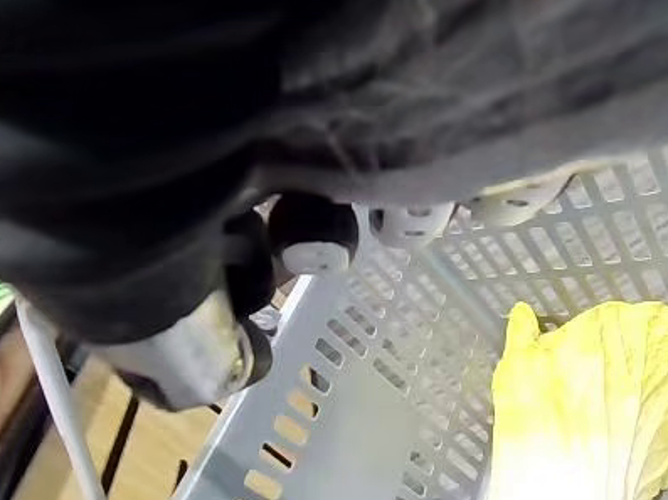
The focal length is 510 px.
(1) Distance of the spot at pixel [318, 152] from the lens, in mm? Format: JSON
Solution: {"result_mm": 73}
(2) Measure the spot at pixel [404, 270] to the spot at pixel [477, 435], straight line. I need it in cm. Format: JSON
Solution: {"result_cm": 11.0}
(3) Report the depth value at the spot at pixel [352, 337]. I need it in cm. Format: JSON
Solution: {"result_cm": 24.7}
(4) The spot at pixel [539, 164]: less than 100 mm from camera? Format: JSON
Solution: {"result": true}
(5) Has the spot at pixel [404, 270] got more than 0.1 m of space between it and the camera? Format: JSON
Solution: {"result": true}
